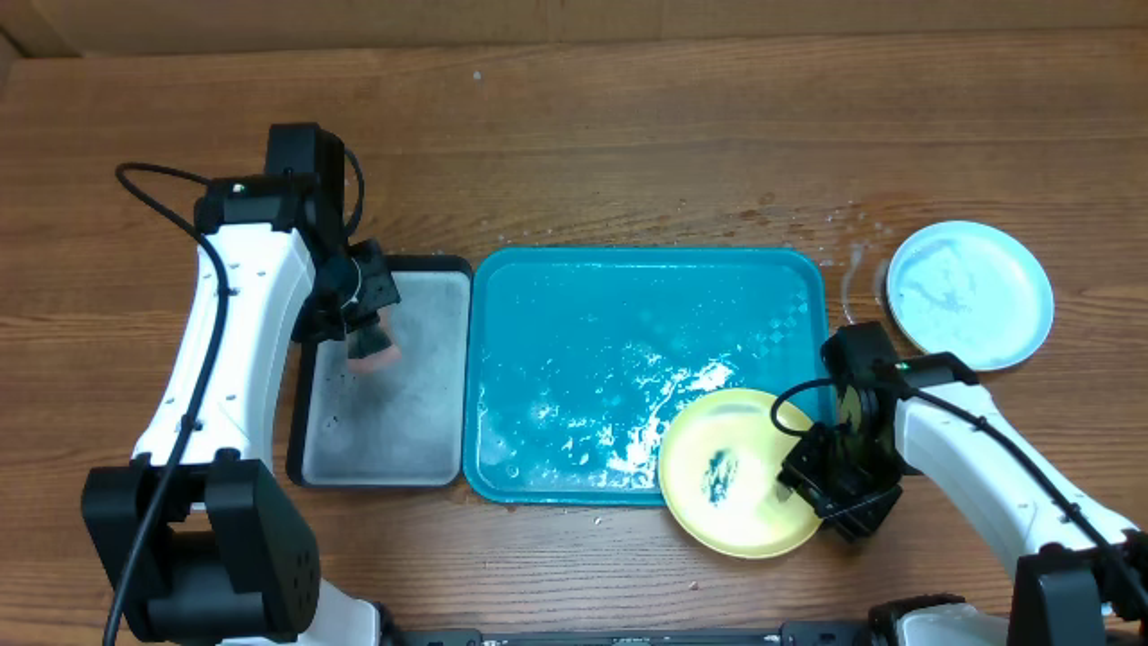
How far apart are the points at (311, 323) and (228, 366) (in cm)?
25.3
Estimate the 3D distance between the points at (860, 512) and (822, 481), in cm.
4.3
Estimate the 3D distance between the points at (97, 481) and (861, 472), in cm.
58.8
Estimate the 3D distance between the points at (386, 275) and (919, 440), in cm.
45.9
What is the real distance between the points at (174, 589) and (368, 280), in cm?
33.9
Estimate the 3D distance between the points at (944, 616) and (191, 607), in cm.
53.9
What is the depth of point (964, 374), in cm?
61.2
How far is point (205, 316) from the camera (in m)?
0.50
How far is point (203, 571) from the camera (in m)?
0.46
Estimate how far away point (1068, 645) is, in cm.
42.0
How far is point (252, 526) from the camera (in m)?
0.42
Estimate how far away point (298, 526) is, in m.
0.48
